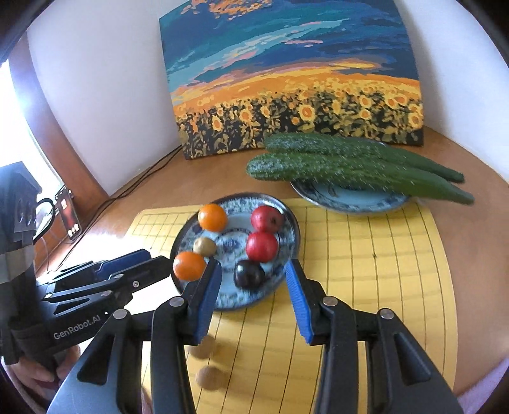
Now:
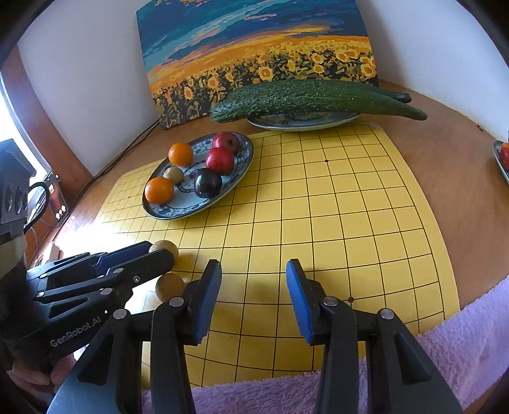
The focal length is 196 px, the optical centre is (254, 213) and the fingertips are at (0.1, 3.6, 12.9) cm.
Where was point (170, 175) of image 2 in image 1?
[202, 250]
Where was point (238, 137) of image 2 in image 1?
[281, 213]
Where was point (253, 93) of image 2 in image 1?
[299, 150]
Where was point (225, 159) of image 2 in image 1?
[269, 247]
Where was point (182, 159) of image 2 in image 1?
[215, 226]
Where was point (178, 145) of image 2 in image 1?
[211, 207]
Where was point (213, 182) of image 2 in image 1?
[256, 278]
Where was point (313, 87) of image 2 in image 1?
[371, 159]
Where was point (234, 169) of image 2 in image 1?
[277, 254]
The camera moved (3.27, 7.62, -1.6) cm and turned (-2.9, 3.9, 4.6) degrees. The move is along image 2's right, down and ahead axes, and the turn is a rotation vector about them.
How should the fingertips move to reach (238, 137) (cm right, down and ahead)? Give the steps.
Same point in image 1: (281, 213)
Lens distortion: small
Corrected for the turn = (281, 213) rotated by (2.9, -3.9, -4.6) degrees = (267, 201)
Parallax in y = 201 - 137 = 64 px
Pixels from centre = 201 - 213 = -12 px
Depth = (focal length · move down - pixels from centre · move ahead) / parallax = (196 · 7.62 - (-12) · (-1.6)) / 64 = (1493.52 - 19.2) / 64 = 1474.32 / 64 = 23.0 cm
Right of the camera ≈ -2.0 cm
Down from the camera ≈ -9.4 cm
Offset = (right, down, depth) - fingertips = (-2.0, -9.4, 23.0) - (0.1, 3.6, 12.9) = (-2.1, -13.0, 10.1) cm
Between the fingers? no
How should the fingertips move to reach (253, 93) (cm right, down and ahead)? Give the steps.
Same point in image 1: (299, 150)
Lens distortion: too large to triangulate
Depth ≈ 21.7 cm
Right of the camera ≈ -0.2 cm
Down from the camera ≈ -15.3 cm
Offset = (right, down, depth) - fingertips = (-0.2, -15.3, 21.7) - (0.1, 3.6, 12.9) = (-0.3, -18.9, 8.8) cm
Between the fingers? no
